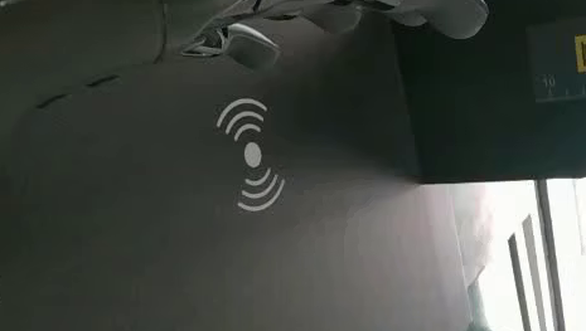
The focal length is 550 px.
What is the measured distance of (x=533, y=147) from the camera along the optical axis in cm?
34.9

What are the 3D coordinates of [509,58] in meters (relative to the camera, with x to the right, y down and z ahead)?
(0.142, -0.070, 0.342)

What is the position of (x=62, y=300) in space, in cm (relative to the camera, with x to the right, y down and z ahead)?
(-7.4, 4.4, 18.5)

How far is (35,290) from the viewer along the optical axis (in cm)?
17.8

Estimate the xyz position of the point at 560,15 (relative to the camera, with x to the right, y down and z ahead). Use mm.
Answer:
(164, -92, 316)

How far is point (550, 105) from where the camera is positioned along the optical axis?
335 mm

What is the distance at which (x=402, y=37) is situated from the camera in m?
0.39

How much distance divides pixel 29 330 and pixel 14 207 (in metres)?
0.04

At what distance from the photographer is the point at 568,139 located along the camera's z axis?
33.3cm

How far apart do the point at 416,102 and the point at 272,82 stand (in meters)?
0.15

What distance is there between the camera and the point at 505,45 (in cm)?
34.2

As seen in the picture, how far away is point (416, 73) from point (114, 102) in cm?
24.3

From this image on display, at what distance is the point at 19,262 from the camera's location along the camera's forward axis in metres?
0.17

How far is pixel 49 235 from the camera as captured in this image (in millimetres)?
183

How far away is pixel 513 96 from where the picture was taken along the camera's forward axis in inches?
13.72

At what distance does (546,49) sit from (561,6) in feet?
0.09
